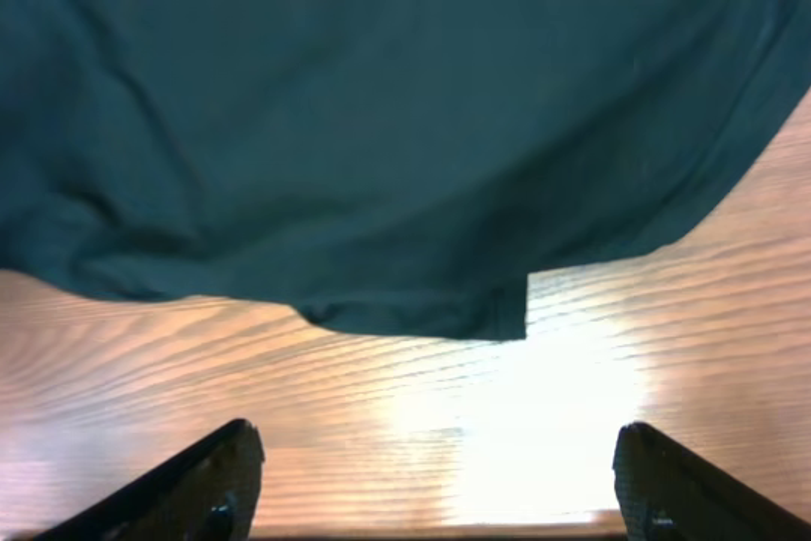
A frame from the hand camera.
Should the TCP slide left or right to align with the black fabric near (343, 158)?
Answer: Left.
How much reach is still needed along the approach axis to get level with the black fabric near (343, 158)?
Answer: ~23.0 cm.
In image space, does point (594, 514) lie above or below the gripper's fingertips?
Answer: Below.
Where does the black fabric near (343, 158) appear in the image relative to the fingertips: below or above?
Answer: Above.
